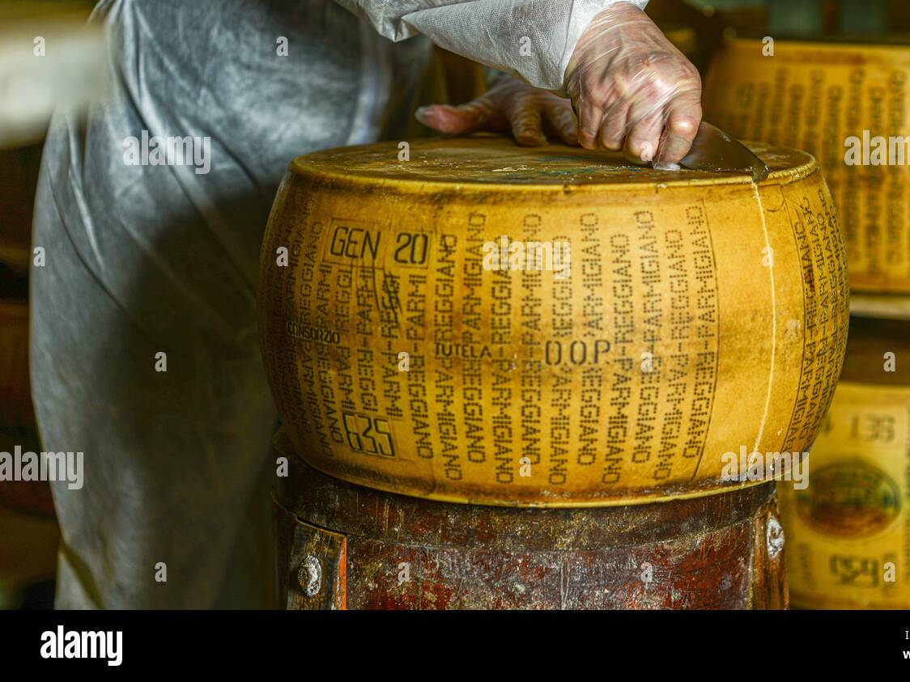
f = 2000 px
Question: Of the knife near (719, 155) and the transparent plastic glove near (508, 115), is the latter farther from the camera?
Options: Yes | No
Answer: Yes

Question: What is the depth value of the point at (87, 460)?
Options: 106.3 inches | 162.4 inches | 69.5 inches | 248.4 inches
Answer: 69.5 inches

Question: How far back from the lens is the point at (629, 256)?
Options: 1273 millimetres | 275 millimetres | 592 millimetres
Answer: 1273 millimetres

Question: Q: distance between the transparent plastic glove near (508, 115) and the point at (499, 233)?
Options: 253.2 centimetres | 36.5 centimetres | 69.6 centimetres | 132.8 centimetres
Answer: 36.5 centimetres

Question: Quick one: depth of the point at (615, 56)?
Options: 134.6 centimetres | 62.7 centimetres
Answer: 134.6 centimetres

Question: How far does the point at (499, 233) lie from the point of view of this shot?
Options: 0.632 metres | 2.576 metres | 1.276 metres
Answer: 1.276 metres

